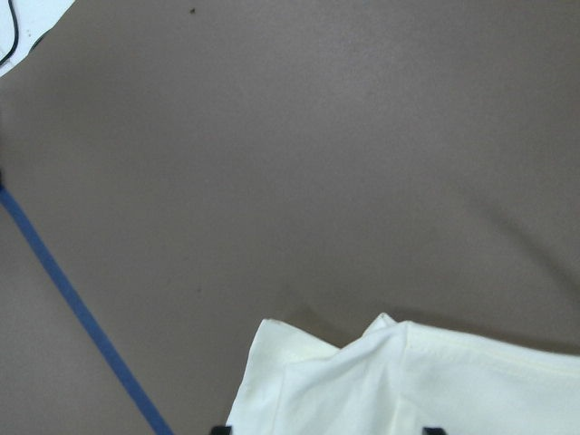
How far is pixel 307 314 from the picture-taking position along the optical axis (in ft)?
0.77

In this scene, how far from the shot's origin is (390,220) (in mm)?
227

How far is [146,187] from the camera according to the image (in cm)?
27.0

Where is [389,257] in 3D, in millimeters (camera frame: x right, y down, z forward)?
(53, 22, 226)

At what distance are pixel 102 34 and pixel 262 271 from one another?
0.646ft

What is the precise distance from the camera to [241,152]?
25.3 cm

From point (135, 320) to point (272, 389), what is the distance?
3.85 inches

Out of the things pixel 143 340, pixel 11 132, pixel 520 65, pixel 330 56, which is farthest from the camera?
pixel 11 132

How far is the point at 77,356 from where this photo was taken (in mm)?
276

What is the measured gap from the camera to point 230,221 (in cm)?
25.2

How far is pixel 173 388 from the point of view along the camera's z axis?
0.838 feet

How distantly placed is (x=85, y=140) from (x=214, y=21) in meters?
0.12

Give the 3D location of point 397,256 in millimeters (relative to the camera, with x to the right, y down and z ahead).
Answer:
(57, 21, 225)

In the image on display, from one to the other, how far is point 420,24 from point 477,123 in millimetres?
63

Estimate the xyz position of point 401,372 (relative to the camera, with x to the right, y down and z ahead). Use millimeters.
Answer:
(57, 82, 218)

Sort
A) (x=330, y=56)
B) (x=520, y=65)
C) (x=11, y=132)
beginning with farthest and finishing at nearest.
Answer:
(x=11, y=132), (x=330, y=56), (x=520, y=65)

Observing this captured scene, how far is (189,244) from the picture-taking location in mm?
259

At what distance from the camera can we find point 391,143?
22.9 cm

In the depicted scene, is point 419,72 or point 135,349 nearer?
point 419,72

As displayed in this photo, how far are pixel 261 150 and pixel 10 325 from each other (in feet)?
0.71

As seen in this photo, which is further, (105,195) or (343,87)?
(105,195)

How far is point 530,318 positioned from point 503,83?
119 millimetres

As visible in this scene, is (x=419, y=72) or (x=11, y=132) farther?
(x=11, y=132)
